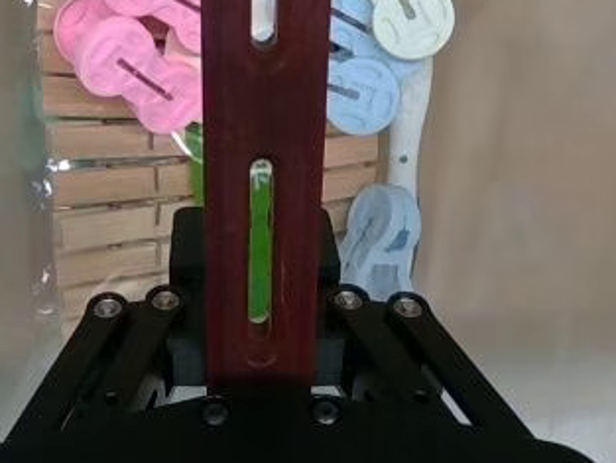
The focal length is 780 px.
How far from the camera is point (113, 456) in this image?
0.388ft

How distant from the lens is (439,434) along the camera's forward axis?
0.13 metres

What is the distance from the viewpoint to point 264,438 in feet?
0.40

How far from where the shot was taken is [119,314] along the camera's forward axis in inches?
5.89

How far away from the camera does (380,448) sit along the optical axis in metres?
0.12

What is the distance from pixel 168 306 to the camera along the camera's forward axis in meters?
0.15

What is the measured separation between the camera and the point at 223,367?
0.14 m
